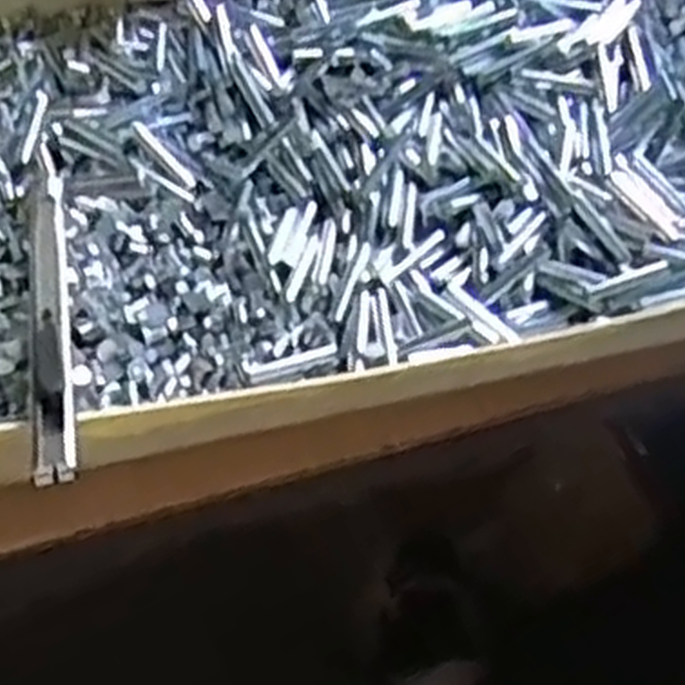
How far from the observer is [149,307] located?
33.4 centimetres

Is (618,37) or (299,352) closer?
(299,352)

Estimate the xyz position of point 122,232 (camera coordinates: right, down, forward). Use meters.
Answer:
(-0.071, -0.035, 0.351)

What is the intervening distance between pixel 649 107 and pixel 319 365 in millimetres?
146

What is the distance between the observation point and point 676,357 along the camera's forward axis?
371 mm

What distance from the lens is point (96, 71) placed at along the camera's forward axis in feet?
1.27

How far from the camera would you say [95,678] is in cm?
76.7

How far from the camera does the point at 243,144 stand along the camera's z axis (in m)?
0.37

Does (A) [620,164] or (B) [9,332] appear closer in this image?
(B) [9,332]

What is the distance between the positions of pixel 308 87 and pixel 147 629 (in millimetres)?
513

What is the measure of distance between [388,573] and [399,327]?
585 mm

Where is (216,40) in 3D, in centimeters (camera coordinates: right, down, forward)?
(-4.5, -10.8, 39.0)

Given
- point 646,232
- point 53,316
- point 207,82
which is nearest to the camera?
point 53,316

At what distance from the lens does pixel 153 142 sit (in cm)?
36.6

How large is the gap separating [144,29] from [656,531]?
1.605ft

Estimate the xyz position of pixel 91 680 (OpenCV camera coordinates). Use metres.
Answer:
(-0.175, 0.236, 0.766)

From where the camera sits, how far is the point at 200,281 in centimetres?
34.1

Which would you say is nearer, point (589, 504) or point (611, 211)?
point (611, 211)

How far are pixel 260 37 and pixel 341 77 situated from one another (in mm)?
36

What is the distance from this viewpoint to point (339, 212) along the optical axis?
0.35 metres

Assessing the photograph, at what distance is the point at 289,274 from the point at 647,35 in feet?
0.52

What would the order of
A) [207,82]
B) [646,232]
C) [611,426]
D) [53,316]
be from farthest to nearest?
1. [611,426]
2. [207,82]
3. [646,232]
4. [53,316]

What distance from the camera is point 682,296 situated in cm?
33.5
